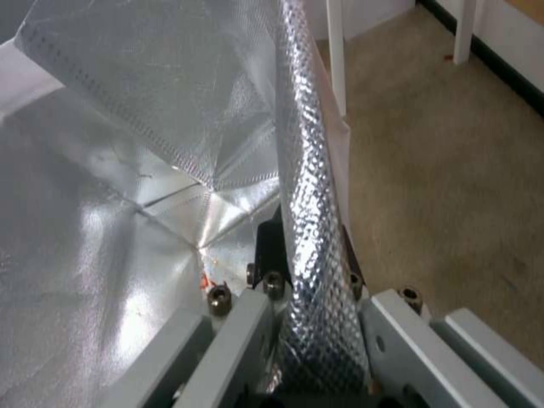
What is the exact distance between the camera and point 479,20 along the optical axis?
107.3 cm

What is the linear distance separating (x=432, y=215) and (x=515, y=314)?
0.27 metres

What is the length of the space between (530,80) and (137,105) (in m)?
1.23

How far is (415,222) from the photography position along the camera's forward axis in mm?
852

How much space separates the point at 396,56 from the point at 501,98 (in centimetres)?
43.8

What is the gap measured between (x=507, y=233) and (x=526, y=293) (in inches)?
5.19

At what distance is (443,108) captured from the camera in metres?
1.02

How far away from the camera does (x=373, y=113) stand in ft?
3.72

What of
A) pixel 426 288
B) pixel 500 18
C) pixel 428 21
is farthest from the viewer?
pixel 428 21

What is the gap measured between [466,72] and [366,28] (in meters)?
0.56

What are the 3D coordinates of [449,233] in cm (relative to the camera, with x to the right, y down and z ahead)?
(51.5, 6.1, 80.3)

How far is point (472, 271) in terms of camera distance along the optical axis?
0.73 m

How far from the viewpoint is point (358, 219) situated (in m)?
0.93

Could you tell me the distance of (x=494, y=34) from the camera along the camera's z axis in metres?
1.02

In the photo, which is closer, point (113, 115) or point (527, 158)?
point (113, 115)

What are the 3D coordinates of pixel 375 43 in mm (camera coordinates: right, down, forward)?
(498, -597, 1343)

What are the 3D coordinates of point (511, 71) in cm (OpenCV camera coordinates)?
(84.8, -36.1, 97.5)

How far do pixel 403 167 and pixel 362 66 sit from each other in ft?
1.69

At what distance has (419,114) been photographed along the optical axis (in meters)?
1.05

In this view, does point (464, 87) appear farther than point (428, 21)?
No

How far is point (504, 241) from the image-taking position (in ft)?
2.44

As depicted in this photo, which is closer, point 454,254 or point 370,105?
point 454,254

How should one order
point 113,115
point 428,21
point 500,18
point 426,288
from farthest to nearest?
point 428,21
point 500,18
point 426,288
point 113,115
